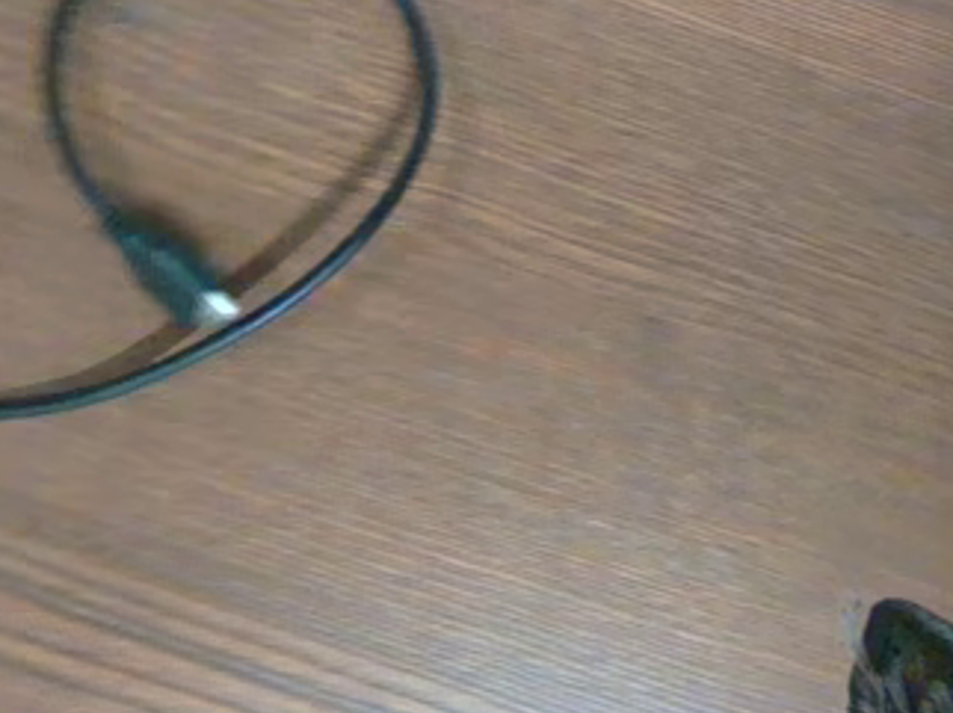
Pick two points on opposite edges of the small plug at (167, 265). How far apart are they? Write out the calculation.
True size: about 4.8 cm
Edge pixels: (124, 213), (217, 324)
Apparent size = sqrt((217 - 124)^2 + (324 - 213)^2) = 145 px
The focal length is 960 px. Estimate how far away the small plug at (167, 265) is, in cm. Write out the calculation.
Depth = focal length * true size / apparent size = 960 * 4.8 / 145 = 31.8 cm
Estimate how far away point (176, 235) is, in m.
0.316
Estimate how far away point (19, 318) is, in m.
0.306
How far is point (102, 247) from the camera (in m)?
0.313
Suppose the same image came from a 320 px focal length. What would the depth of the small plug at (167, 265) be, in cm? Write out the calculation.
Depth = focal length * true size / apparent size = 320 * 4.8 / 145 = 10.6 cm
